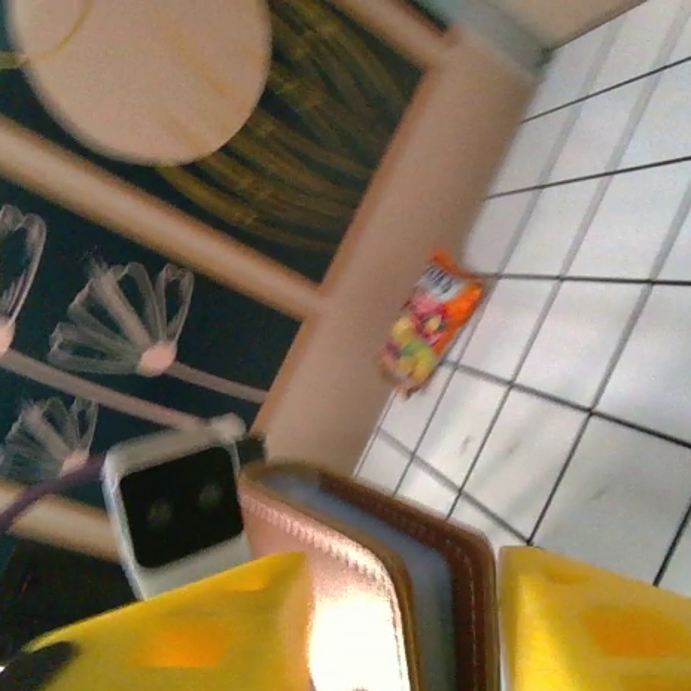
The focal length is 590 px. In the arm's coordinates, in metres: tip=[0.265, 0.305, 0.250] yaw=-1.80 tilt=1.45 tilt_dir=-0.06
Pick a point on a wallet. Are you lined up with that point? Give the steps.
Wallet: pixel (435, 581)
Spot straight below the gripper: (408, 582)
Error right in the image ≈ 0.000 m
Error up in the image ≈ 0.002 m
Image right, in the arm's axes = (cos(yaw), sin(yaw)) = (cos(-1.80), sin(-1.80)) = (-0.227, -0.974)
Image up, in the arm's axes = (-sin(yaw), cos(yaw)) = (0.974, -0.227)
Move = error right * image right + error up * image up = 0.000 * (-0.227, -0.974) + 0.002 * (0.974, -0.227) = (0.002, 0.000) m
New position = tip + move = (0.265, 0.305) + (0.002, 0.000) = (0.267, 0.305) m
Length of the move = sqrt(0.002^2 + 0.000^2) = 0.002 m
Lined up (within 0.02 m)? 0.002 < 0.02, so yes
